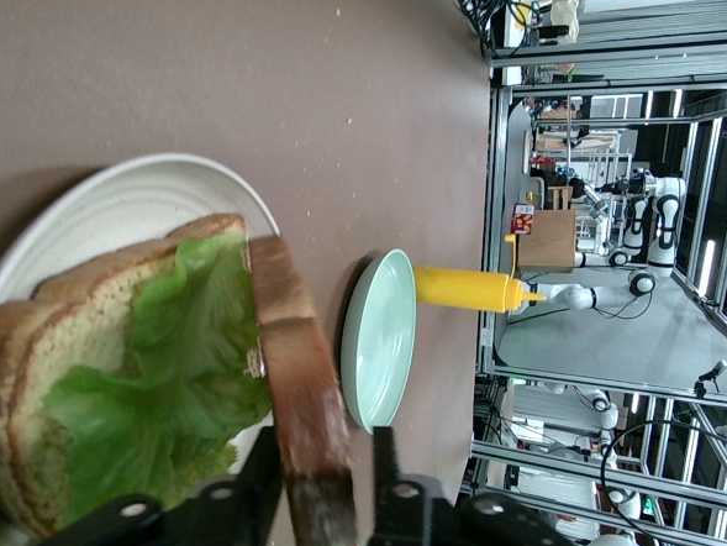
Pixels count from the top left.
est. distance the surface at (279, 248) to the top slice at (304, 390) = 8 centimetres
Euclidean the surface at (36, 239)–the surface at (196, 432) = 10 centimetres
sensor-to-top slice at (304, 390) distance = 14 centimetres
